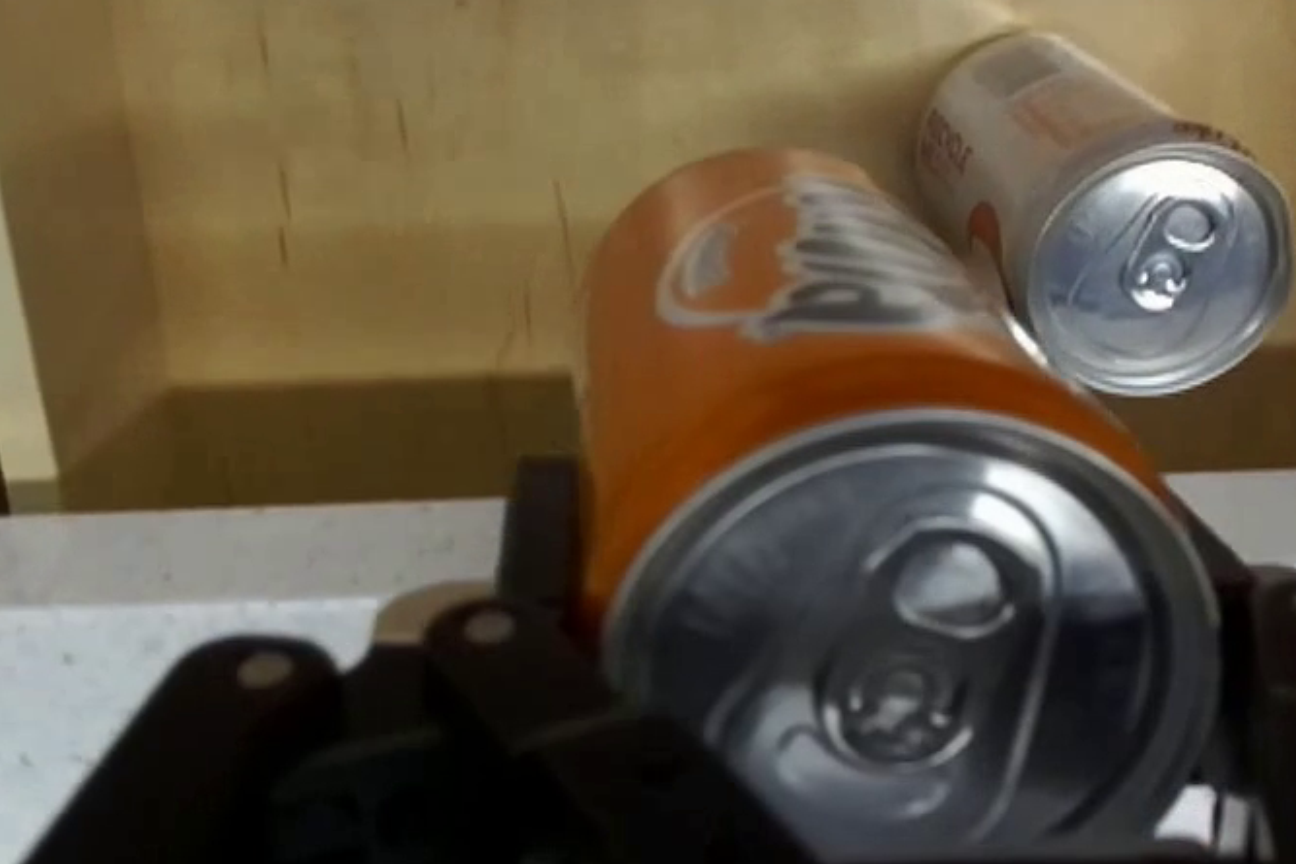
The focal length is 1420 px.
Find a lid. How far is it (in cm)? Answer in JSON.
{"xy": [1157, 284], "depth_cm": 28.7}
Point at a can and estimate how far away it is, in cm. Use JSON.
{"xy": [1122, 206], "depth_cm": 28.2}
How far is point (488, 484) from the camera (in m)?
0.426
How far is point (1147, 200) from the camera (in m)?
0.282
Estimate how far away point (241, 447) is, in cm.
42.3
